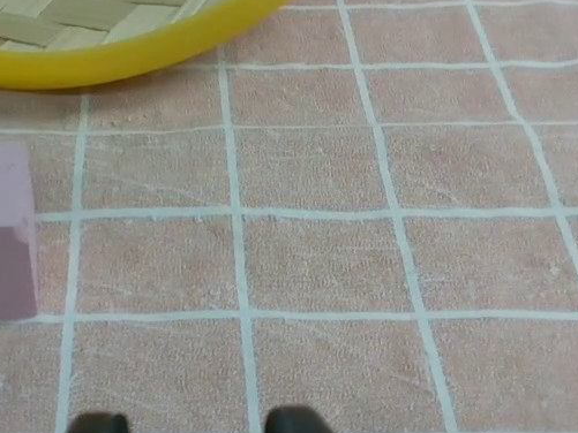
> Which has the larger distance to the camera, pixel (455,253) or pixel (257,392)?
pixel (455,253)
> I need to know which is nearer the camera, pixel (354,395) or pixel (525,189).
pixel (354,395)
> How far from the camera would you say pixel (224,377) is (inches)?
10.5
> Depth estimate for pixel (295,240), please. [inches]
12.1
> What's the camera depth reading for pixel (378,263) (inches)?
12.0
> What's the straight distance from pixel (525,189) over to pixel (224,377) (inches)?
4.7
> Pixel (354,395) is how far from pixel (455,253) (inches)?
2.4
